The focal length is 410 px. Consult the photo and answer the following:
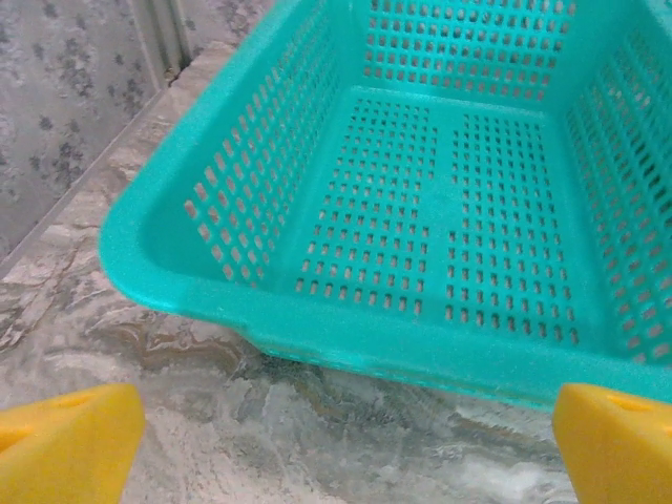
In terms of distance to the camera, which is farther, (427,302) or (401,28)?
(401,28)

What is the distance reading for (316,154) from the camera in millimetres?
318

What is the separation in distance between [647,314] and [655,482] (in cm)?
18.5

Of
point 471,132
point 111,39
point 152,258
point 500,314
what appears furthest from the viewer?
point 111,39

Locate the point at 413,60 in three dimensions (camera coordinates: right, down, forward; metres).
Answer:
(0.066, -0.175, 0.373)

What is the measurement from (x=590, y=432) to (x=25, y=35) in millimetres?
412

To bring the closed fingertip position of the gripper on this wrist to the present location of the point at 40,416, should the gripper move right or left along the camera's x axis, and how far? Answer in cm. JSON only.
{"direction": "left", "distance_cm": 5.6}

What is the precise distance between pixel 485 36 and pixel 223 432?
0.359 meters

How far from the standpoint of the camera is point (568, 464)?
89mm

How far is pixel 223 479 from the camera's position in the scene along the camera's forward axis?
184 mm

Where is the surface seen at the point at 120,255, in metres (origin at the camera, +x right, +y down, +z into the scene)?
(-0.070, 0.001, 0.130)

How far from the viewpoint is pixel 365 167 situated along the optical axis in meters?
0.321

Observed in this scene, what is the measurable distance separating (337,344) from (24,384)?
0.190 m

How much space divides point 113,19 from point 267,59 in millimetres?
265

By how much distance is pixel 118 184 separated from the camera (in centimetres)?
30.7

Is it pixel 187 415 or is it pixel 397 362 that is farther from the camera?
pixel 187 415

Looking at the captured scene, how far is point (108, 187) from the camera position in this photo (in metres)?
0.305

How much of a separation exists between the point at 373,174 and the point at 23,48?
0.910 feet

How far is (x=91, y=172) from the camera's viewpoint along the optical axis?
1.275 feet

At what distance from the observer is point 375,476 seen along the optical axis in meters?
0.187

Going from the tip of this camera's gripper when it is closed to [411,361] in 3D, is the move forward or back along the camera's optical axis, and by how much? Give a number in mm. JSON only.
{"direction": "forward", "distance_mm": 21}

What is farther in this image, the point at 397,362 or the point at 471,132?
the point at 471,132

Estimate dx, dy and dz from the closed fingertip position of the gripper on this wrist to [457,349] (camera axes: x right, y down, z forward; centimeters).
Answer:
(3.1, -0.8, 2.1)

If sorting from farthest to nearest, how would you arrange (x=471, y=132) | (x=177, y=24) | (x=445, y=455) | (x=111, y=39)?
1. (x=177, y=24)
2. (x=111, y=39)
3. (x=471, y=132)
4. (x=445, y=455)

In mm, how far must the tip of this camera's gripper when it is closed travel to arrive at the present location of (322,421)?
119

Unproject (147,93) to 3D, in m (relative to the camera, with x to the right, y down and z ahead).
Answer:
(-0.215, -0.176, 0.453)

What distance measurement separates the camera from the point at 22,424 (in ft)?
0.237
